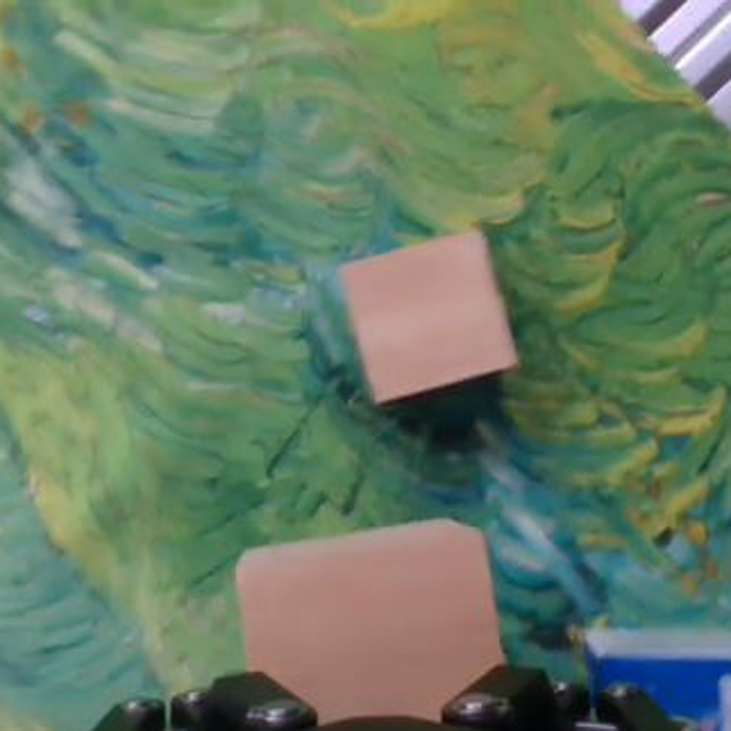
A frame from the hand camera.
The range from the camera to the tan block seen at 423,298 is 41.5 centimeters.
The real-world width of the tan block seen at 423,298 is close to 6.1 centimeters.
